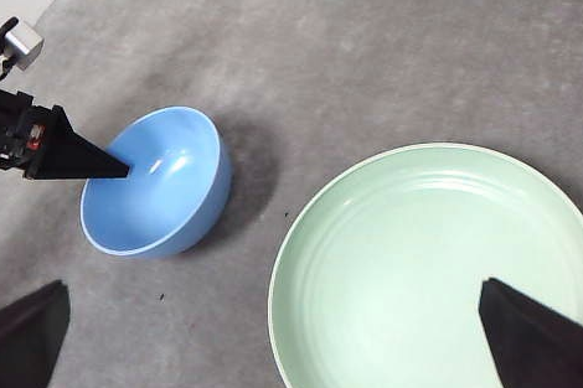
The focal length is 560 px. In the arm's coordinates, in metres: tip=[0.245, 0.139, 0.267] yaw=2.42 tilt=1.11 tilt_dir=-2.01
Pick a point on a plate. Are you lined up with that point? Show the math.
Plate: pixel (439, 301)
Going straight down, the gripper lands: below the picture
Offset right in the picture ≈ -0.011 m
Offset up in the picture ≈ 0.094 m
Picture right, in the arm's axes = (cos(yaw), sin(yaw)) = (cos(2.42), sin(2.42)) = (-0.751, 0.661)
Picture up, in the arm's axes = (-sin(yaw), cos(yaw)) = (-0.661, -0.751)
Move = offset right * picture right + offset up * picture up = -0.011 * (-0.751, 0.661) + 0.094 * (-0.661, -0.751) = (-0.054, -0.078) m
New position = tip + move = (0.245, 0.139) + (-0.054, -0.078) = (0.191, 0.061) m
Distance to move = sqrt((-0.054)^2 + (-0.078)^2) = 0.095 m
Lined up (within 0.02 m)? 0.095 >= 0.02, so no
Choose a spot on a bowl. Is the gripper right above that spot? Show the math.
Bowl: pixel (160, 185)
Going straight down, the gripper lands: below the picture
Offset right in the picture ≈ -0.230 m
Offset up in the picture ≈ 0.240 m
Picture right, in the arm's axes = (cos(yaw), sin(yaw)) = (cos(2.42), sin(2.42)) = (-0.751, 0.661)
Picture up, in the arm's axes = (-sin(yaw), cos(yaw)) = (-0.661, -0.751)
Move = offset right * picture right + offset up * picture up = -0.230 * (-0.751, 0.661) + 0.240 * (-0.661, -0.751) = (0.014, -0.332) m
New position = tip + move = (0.245, 0.139) + (0.014, -0.332) = (0.259, -0.193) m
Distance to move = sqrt(0.014^2 + (-0.332)^2) = 0.332 m
Lined up (within 0.02 m)? 0.332 >= 0.02, so no
